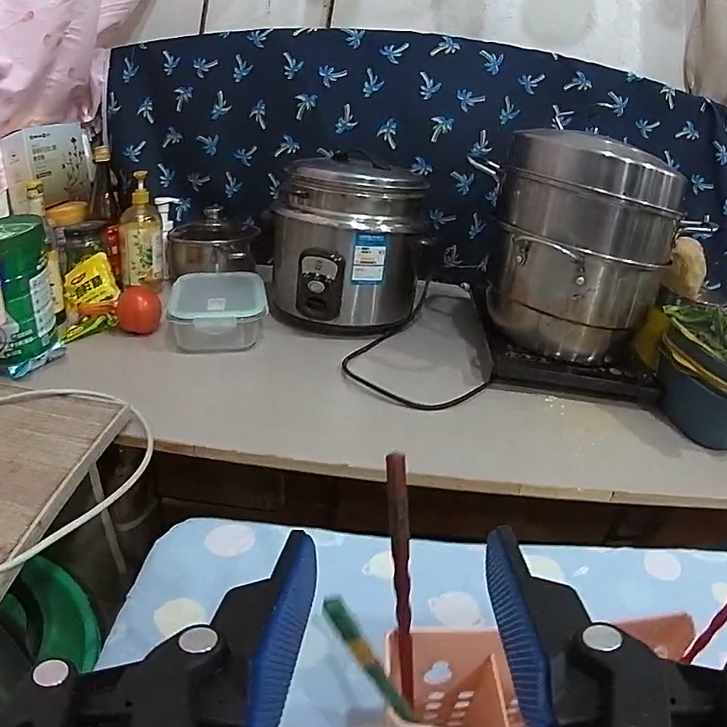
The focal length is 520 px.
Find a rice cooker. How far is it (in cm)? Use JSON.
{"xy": [345, 254], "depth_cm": 72.6}
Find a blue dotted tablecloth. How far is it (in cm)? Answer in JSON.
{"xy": [229, 556], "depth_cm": 45.7}
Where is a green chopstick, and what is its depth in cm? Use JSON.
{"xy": [366, 656], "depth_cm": 18.2}
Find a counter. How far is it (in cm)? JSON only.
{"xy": [483, 439], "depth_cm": 61.5}
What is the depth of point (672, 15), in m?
0.806
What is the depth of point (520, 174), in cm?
65.7
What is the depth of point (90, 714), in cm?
6.0
